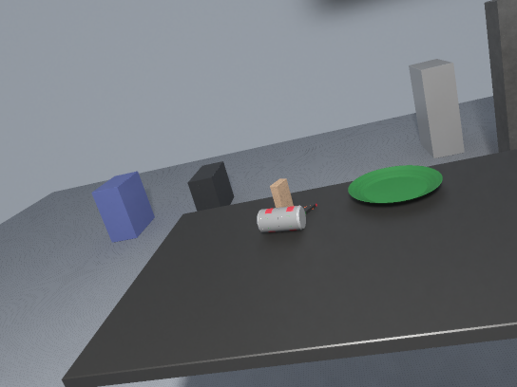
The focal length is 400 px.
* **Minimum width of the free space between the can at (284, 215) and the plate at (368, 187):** 5.9 inches
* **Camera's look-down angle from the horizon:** 20°
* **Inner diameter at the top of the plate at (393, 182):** 10.2 inches
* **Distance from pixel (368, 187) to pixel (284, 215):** 12.5 inches
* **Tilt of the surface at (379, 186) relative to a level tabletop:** 1°
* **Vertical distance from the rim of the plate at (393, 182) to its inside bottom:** 0.8 inches
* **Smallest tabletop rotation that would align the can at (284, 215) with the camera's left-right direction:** 20°
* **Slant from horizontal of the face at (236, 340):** 0°
